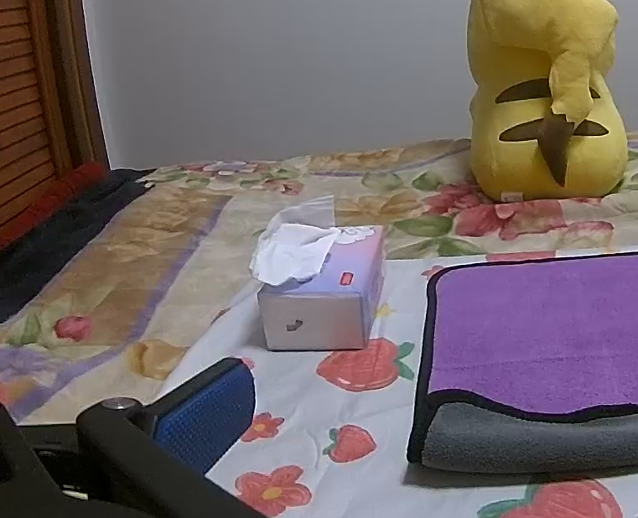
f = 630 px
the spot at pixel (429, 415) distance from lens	36.7 cm
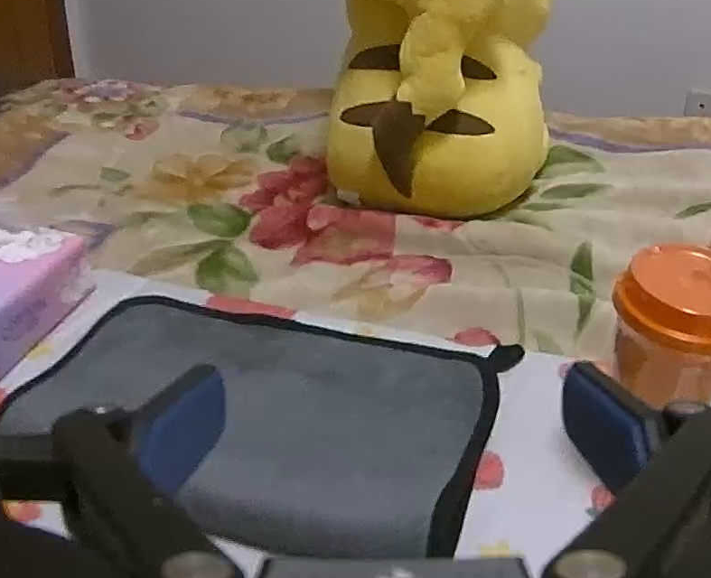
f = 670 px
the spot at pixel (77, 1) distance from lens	178.9 cm
